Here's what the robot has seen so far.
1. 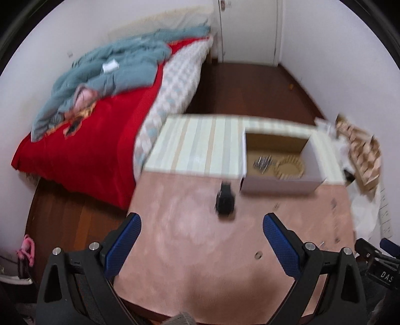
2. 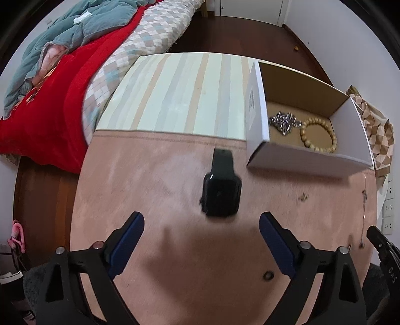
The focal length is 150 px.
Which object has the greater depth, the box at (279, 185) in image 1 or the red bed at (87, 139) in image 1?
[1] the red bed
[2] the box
1
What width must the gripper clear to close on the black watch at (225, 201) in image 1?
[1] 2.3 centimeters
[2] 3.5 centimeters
2
